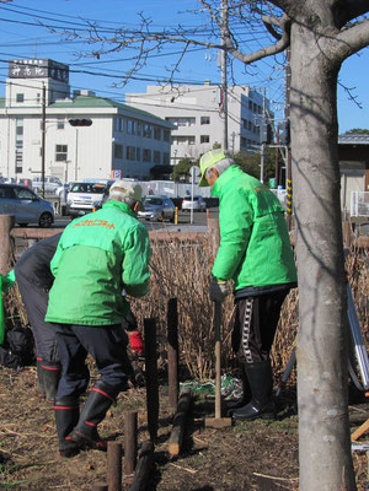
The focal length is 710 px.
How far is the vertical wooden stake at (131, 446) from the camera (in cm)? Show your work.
Edge pixels: (131, 410), (129, 474)
True size ≈ 32.5 cm
Size in the image = √((131 - 129)² + (474 - 410)²) = 64 px
Depth = focal length × true size / size in the image = 710 × 32.5 / 64 = 360.5 cm
